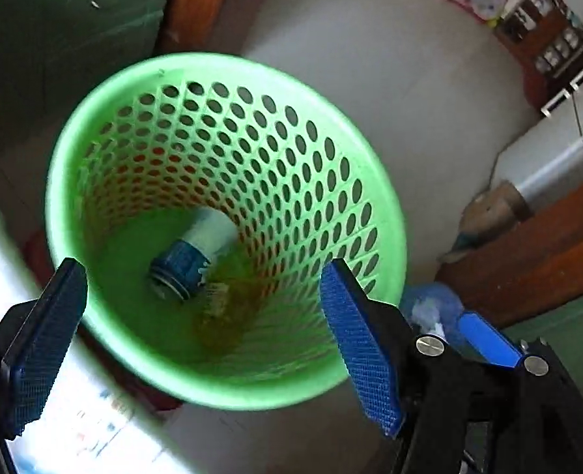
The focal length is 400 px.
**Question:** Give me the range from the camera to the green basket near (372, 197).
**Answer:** about 1.1 ft

